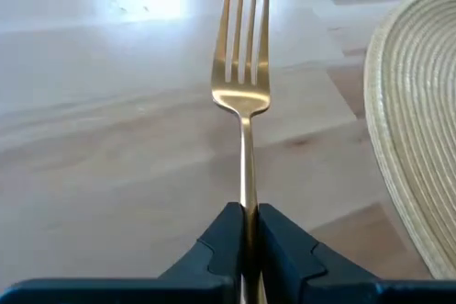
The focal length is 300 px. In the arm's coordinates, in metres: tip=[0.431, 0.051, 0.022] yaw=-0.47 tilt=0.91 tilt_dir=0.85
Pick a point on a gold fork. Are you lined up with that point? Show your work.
Gold fork: pixel (243, 83)
Where the gripper would land if lowered straight down: (240, 231)
Offset right in the picture ~ -0.004 m
Offset up in the picture ~ 0.063 m
Picture right, in the arm's axes = (cos(yaw), sin(yaw)) = (cos(-0.47), sin(-0.47)) = (0.892, -0.453)
Picture up, in the arm's axes = (-sin(yaw), cos(yaw)) = (0.453, 0.892)
Move = offset right * picture right + offset up * picture up = -0.004 * (0.892, -0.453) + 0.063 * (0.453, 0.892) = (0.025, 0.058) m
Target = tip + move = (0.431, 0.051) + (0.025, 0.058) = (0.456, 0.109) m
Distance to move = sqrt(0.025**2 + 0.058**2) = 0.063 m
Lined up (within 0.02 m)? 0.063 >= 0.02, so no
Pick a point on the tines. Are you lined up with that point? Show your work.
Tines: pixel (237, 39)
Where the gripper would land if lowered straight down: (240, 231)
Offset right in the picture ~ -0.008 m
Offset up in the picture ~ 0.088 m
Picture right, in the arm's axes = (cos(yaw), sin(yaw)) = (cos(-0.47), sin(-0.47)) = (0.892, -0.453)
Picture up, in the arm's axes = (-sin(yaw), cos(yaw)) = (0.453, 0.892)
Move = offset right * picture right + offset up * picture up = -0.008 * (0.892, -0.453) + 0.088 * (0.453, 0.892) = (0.033, 0.082) m
Target = tip + move = (0.431, 0.051) + (0.033, 0.082) = (0.464, 0.133) m
Distance to move = sqrt(0.033**2 + 0.082**2) = 0.088 m
Lined up (within 0.02 m)? 0.088 >= 0.02, so no
